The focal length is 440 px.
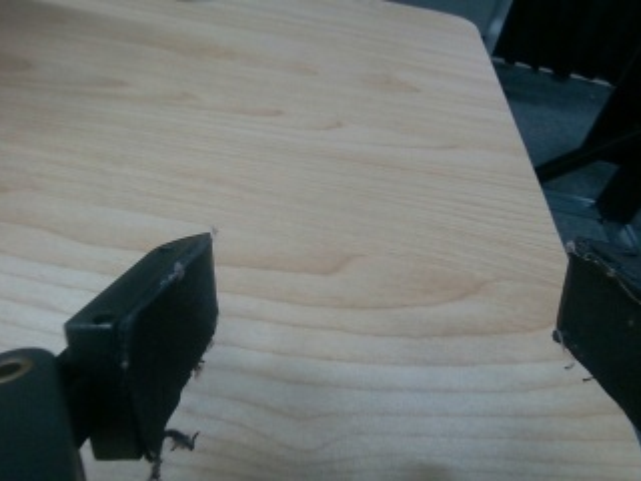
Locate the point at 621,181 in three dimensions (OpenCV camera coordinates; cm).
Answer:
(82.9, -16.3, 114.6)

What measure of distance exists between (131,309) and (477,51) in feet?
1.21

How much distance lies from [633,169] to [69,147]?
1.32 m

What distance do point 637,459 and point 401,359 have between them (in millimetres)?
75

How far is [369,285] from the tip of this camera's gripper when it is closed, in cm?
4.8

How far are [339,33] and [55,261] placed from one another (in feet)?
0.90

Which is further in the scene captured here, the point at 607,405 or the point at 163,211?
the point at 163,211

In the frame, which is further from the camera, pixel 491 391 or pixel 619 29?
pixel 619 29

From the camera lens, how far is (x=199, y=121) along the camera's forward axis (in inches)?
8.72

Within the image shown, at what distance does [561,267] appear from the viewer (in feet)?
0.59

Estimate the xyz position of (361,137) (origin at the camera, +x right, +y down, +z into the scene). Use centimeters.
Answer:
(2.2, -5.5, 23.1)

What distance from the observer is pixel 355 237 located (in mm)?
175

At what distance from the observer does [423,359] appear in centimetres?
13.9

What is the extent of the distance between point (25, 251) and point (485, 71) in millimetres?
315

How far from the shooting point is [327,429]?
120mm

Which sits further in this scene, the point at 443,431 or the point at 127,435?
the point at 443,431

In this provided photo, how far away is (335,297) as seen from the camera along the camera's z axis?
15.3cm

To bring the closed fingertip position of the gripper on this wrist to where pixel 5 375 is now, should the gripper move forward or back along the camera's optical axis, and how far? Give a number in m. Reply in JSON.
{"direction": "back", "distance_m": 0.049}

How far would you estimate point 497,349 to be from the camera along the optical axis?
0.14m

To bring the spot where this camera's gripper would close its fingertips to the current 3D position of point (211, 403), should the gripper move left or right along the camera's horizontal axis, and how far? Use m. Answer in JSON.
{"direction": "left", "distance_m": 0.045}

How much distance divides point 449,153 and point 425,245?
7.8cm

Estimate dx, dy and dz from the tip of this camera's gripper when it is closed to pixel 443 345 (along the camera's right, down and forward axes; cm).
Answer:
(2.6, 2.9, 3.2)

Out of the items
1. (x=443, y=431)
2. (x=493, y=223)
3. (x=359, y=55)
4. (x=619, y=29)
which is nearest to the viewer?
(x=443, y=431)

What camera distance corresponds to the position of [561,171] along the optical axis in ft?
3.76

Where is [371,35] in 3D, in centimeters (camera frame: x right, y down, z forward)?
(4.1, -16.3, 34.3)

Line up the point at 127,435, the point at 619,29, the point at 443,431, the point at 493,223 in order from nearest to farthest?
the point at 127,435, the point at 443,431, the point at 493,223, the point at 619,29

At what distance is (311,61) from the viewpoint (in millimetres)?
292
